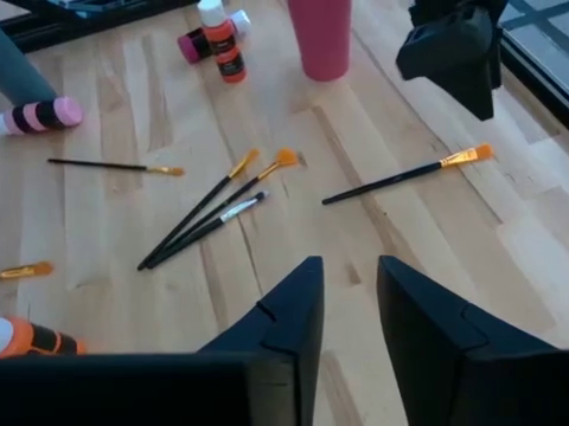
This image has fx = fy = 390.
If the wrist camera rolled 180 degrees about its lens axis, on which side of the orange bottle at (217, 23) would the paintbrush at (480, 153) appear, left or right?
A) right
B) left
B

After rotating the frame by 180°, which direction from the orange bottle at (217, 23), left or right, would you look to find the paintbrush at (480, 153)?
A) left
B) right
A

